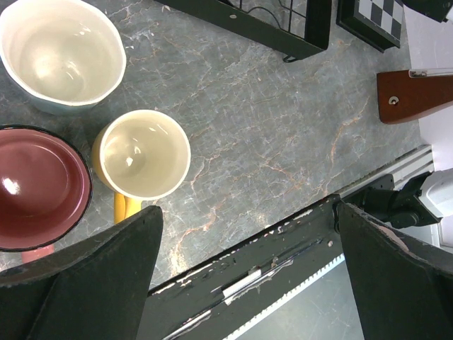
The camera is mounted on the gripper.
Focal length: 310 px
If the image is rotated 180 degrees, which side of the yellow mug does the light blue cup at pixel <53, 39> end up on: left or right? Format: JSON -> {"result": "right"}
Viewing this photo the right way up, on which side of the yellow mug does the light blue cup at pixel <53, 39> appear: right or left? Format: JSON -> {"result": "left"}
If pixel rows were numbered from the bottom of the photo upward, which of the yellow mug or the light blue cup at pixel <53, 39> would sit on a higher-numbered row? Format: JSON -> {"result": "the light blue cup"}
